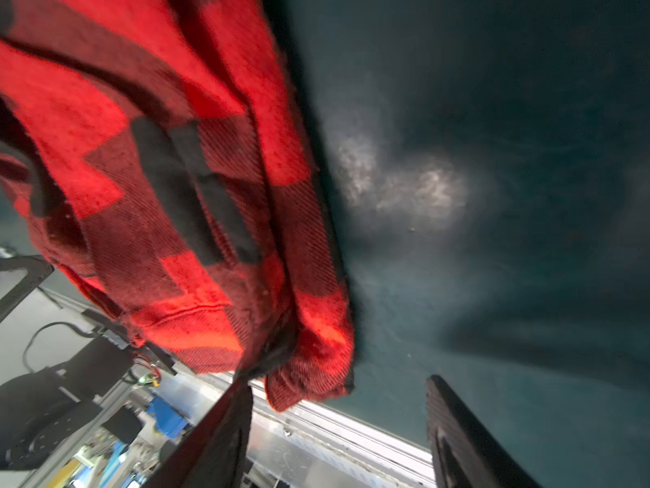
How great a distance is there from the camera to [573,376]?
83 millimetres

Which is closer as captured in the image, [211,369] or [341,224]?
[341,224]

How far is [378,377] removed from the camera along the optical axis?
14.2cm

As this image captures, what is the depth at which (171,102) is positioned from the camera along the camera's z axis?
70 millimetres

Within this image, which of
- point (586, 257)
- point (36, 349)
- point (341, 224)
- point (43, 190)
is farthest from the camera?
point (36, 349)

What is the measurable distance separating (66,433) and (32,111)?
42.4 cm

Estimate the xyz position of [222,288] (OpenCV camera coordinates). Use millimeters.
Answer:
(-35, 14, 95)

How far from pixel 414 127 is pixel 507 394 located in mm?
100

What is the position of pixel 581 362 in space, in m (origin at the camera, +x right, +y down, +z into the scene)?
(0.075, 0.033, 0.079)

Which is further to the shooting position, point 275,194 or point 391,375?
point 391,375

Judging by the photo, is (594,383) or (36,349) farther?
(36,349)

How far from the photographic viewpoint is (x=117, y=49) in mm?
66

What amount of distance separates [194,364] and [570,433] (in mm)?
156

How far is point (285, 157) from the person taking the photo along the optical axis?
7.1cm

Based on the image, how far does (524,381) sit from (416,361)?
38mm

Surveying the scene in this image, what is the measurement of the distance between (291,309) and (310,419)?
7.28 inches

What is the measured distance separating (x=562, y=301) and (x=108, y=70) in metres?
0.131

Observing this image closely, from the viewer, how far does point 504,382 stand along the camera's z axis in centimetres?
9.9

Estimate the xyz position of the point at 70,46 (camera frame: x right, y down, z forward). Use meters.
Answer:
(-0.065, -0.047, 0.070)

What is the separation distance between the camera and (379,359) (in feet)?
0.430

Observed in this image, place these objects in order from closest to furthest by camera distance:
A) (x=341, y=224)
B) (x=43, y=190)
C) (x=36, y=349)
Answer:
(x=341, y=224), (x=43, y=190), (x=36, y=349)

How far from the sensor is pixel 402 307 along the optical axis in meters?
0.101

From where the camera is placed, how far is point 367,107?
6.4 cm
